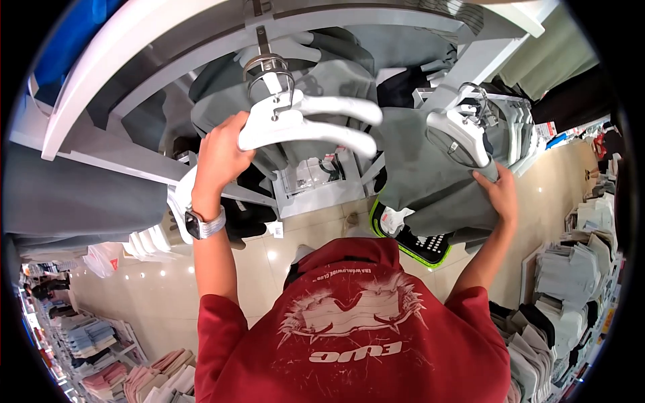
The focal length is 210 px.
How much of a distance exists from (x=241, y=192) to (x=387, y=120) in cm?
118.8

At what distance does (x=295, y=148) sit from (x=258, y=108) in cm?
60.9

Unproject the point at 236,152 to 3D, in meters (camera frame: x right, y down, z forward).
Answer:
(-0.119, -0.076, 0.269)

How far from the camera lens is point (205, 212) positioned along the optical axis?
0.861 ft

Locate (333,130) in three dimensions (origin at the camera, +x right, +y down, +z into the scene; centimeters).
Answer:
(2.3, -13.2, 34.3)

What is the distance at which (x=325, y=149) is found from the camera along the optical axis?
98.3cm

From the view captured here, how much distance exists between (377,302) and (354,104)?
353 millimetres

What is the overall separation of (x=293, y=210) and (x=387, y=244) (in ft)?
3.074

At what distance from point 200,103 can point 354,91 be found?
0.370m

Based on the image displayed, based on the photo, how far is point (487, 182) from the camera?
0.969 feet

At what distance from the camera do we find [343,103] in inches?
13.51

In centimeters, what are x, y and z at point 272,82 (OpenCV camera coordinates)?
(-4.5, -11.7, 16.6)

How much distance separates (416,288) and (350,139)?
29.0 centimetres

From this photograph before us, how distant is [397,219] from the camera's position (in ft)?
4.098

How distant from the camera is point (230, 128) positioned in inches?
9.99

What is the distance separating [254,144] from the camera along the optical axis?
27.9 cm

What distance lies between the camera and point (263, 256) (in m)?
1.401

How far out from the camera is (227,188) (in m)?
1.413
